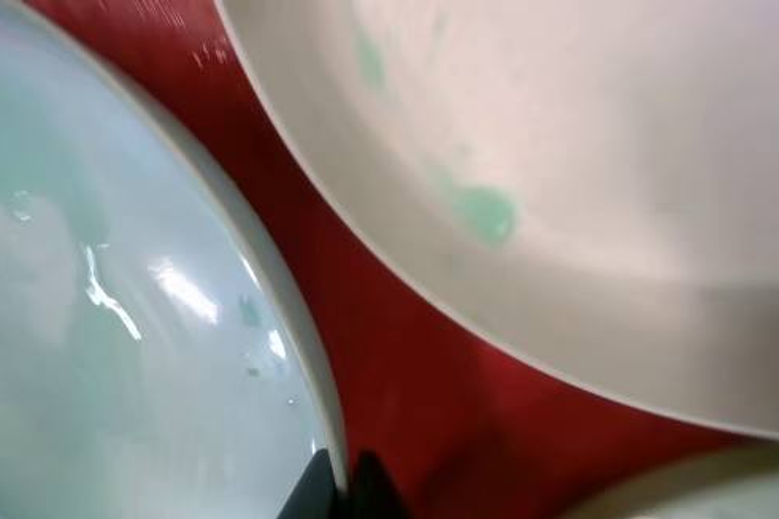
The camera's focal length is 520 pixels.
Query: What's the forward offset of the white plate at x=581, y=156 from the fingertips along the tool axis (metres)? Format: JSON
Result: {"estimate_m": 0.016}
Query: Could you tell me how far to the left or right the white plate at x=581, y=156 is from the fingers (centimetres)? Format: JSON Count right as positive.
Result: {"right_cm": 4.0}
